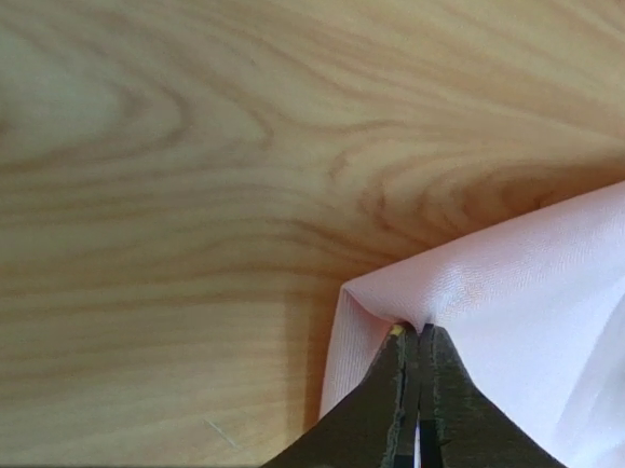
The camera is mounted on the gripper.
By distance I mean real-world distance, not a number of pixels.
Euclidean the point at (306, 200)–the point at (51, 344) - 6 centimeters.
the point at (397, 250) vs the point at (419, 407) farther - The point at (397, 250).
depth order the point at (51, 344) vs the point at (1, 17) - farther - The point at (51, 344).
